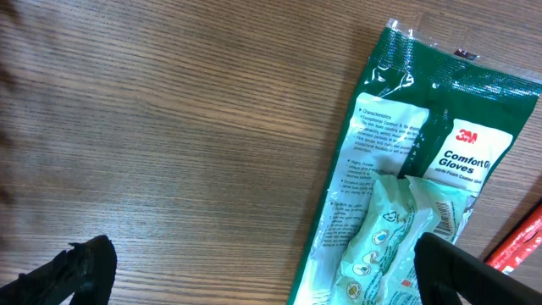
Compared to the package @ (x=439, y=111), which way vertically is the barcode @ (x=445, y=230) in the image, down or up? Answer: down
Which way along the left-right axis of the frame is the package @ (x=439, y=111) from the hand? Answer: right
Is it left or right that the barcode @ (x=445, y=230) needs to move in order to be horizontally centred in the image? Answer: left
